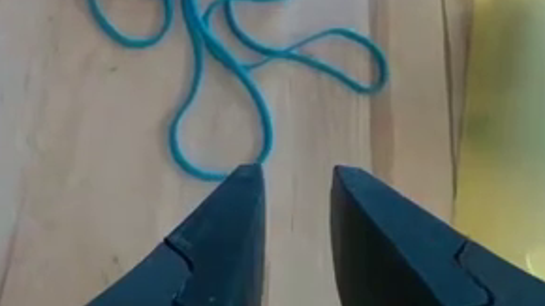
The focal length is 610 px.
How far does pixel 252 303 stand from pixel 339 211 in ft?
0.114

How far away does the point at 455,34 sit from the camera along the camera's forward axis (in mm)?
302

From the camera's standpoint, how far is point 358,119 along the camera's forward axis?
0.855 feet

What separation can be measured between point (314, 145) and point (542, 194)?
0.084 meters

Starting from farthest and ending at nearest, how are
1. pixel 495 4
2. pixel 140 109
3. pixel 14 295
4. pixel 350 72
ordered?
pixel 495 4
pixel 350 72
pixel 140 109
pixel 14 295

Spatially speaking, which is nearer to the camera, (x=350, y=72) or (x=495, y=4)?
(x=350, y=72)

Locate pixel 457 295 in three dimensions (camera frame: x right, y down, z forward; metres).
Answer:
(0.019, 0.015, 0.067)

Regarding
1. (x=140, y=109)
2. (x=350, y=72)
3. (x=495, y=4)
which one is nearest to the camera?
(x=140, y=109)

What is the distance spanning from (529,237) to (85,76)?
0.166 m

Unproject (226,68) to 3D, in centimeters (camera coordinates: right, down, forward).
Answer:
(-1.8, -3.3, 23.7)

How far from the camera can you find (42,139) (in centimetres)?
19.9

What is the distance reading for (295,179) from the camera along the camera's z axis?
9.44 inches

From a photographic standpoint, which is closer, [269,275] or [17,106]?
[17,106]

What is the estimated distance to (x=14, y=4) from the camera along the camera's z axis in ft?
0.672

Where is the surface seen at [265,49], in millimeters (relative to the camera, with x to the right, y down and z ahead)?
(-3, -42, 246)

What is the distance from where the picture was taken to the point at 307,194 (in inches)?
9.47

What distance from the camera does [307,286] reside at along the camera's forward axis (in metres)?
0.231

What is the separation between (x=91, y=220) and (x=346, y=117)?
0.113 meters

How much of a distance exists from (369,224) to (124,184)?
13.7 centimetres

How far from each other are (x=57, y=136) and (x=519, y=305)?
169mm

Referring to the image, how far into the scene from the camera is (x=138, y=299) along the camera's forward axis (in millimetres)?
62

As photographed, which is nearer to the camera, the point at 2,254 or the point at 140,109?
the point at 2,254

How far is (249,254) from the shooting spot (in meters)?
0.074
